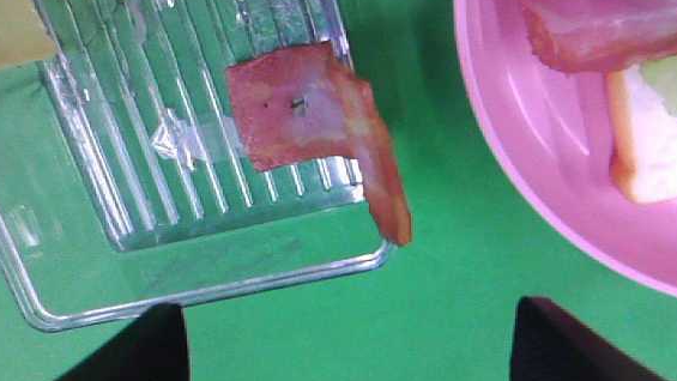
the pink plate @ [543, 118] separation from fingertips:
12.0 centimetres
alignment offset from the gripper's centerline to the bread slice @ [668, 156]:
10.3 centimetres right; 1.4 centimetres up
the cheese slice @ [7, 36] offset above or below gripper aim (wrist camera):
4.7 centimetres up
left or right from the gripper to the cheese slice @ [7, 36]:
left
